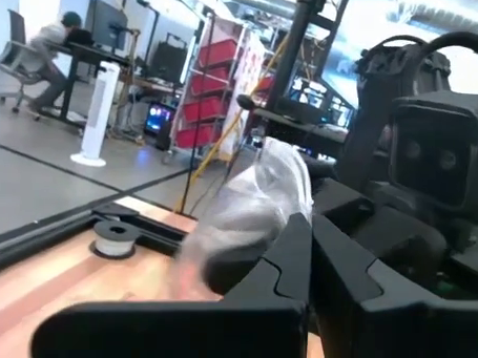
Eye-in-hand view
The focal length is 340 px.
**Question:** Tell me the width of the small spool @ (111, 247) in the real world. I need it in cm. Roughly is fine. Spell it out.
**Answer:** five centimetres

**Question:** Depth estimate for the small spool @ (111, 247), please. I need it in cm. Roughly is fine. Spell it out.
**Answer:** fifty-one centimetres

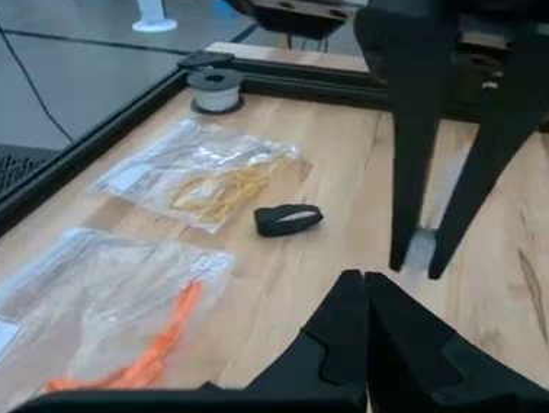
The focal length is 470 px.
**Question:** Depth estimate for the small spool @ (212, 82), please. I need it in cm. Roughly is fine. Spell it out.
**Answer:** fifty-nine centimetres

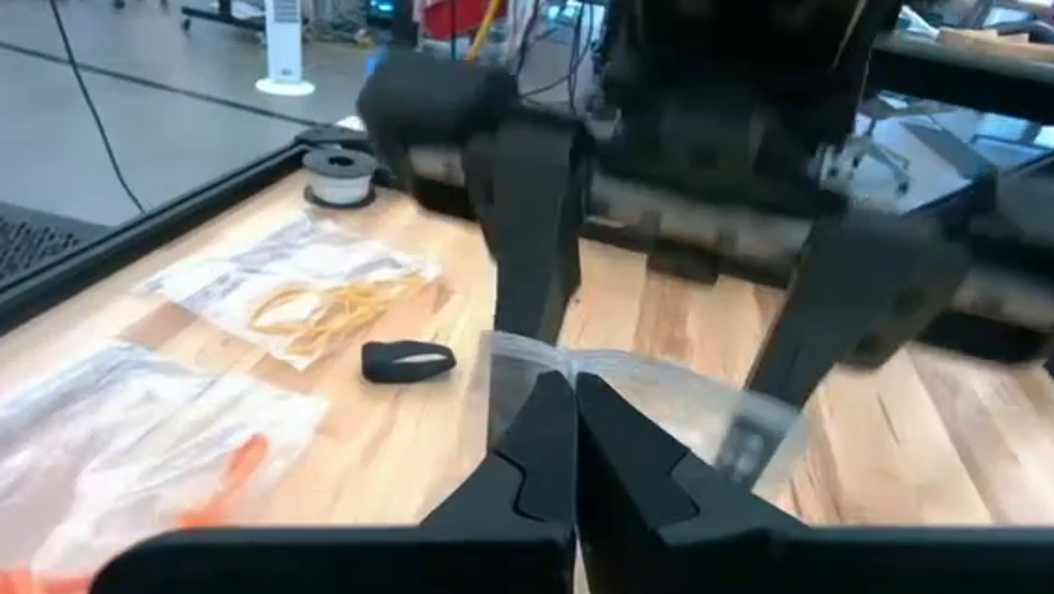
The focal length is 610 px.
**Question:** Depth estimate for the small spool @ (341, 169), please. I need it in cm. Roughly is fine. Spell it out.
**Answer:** fifty-six centimetres

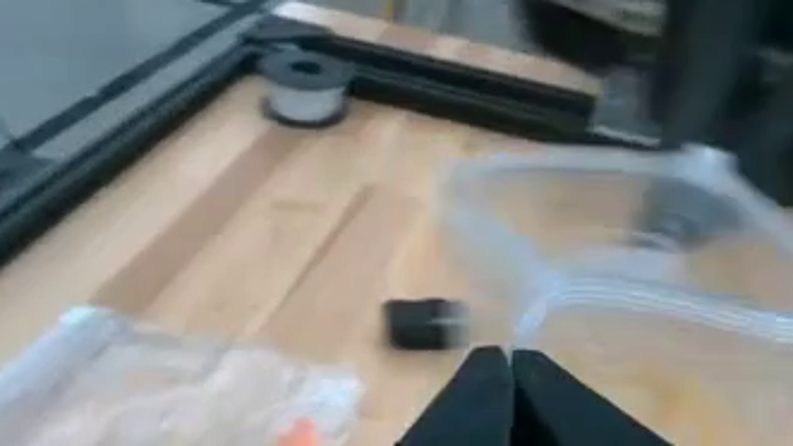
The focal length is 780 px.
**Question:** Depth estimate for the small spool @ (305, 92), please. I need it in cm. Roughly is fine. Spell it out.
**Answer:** fifty-seven centimetres

